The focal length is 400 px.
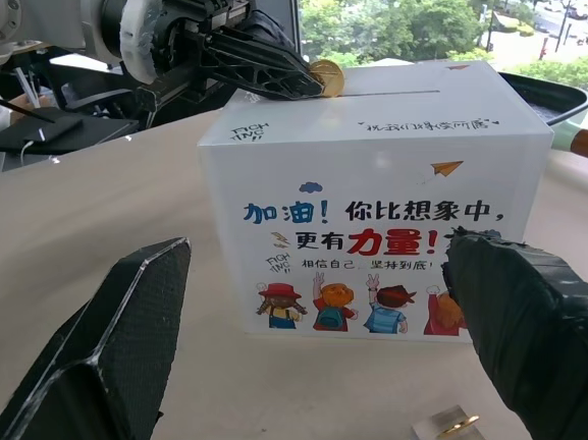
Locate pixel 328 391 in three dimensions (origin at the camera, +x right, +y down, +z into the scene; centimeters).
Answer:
(2.1, 10.4, 24.4)

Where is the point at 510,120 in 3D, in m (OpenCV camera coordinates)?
(0.100, -0.046, 0.188)

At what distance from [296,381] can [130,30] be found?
234 mm

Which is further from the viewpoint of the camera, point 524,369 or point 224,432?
point 224,432

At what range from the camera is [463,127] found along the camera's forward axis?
18.7cm

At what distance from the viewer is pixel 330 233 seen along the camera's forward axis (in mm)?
220

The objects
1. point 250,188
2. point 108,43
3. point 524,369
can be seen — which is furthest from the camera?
point 108,43

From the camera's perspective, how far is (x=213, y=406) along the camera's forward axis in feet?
0.792

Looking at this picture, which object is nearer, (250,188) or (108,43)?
(250,188)

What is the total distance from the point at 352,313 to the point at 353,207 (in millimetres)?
79

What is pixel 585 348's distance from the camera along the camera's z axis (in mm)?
61

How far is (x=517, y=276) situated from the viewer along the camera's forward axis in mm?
76

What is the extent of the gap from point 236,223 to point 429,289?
117mm

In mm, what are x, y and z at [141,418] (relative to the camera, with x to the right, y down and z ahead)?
(-27, 35, 70)

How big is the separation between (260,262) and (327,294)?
4.6 centimetres

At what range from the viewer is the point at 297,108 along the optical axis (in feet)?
0.749

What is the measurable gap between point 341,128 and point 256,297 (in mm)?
122

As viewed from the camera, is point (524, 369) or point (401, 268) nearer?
point (524, 369)

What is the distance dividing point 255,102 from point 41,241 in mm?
296

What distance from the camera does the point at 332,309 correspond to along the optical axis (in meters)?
0.254

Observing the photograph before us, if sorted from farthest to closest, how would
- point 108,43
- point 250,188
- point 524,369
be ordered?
point 108,43 → point 250,188 → point 524,369

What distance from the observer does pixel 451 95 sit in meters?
0.219

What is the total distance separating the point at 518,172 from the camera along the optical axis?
187 mm
